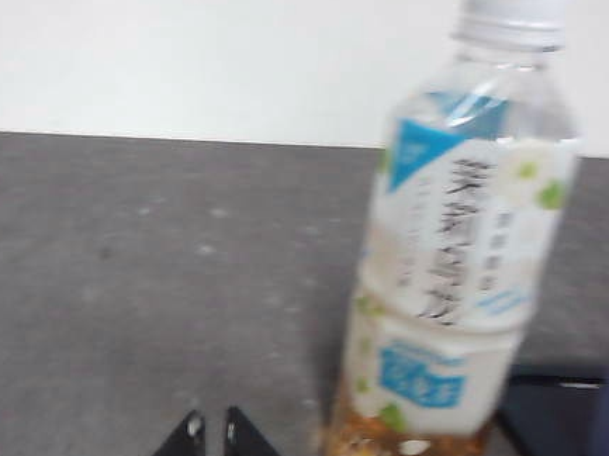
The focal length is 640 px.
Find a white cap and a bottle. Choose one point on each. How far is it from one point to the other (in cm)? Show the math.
White cap: pixel (507, 13), depth ≈ 19.1 cm
Bottle: pixel (476, 175), depth ≈ 19.5 cm
Offset across the image ≈ 4.8 cm
Depth offset = 19.5 - 19.1 = 0.4 cm
Distance = sqrt(offset across the image^2 + depth offset^2) = sqrt(4.8^2 + 0.4^2) = 4.8 cm
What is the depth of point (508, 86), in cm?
19.8
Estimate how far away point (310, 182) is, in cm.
64.3
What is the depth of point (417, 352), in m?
0.229
